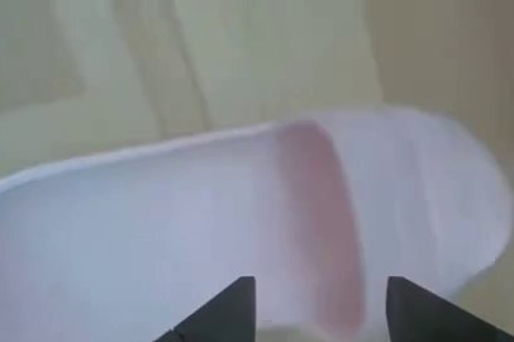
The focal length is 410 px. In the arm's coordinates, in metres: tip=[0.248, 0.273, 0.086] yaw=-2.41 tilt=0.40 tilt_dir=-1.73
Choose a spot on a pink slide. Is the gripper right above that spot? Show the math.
Pink slide: pixel (327, 202)
Where the gripper would land: (251, 238)
Offset right in the picture ≈ 0.041 m
Offset up in the picture ≈ 0.017 m
Picture right, in the arm's axes = (cos(yaw), sin(yaw)) = (cos(-2.41), sin(-2.41)) = (-0.744, -0.668)
Picture up, in the arm's axes = (-sin(yaw), cos(yaw)) = (0.668, -0.744)
Move = offset right × picture right + offset up × picture up = 0.041 × (-0.744, -0.668) + 0.017 × (0.668, -0.744) = (-0.019, -0.040) m
New position = tip + move = (0.248, 0.273) + (-0.019, -0.040) = (0.229, 0.233) m
Distance to move = √((-0.019)² + (-0.040)²) = 0.044 m
Lined up (within 0.02 m)? 0.044 ≥ 0.02, so no
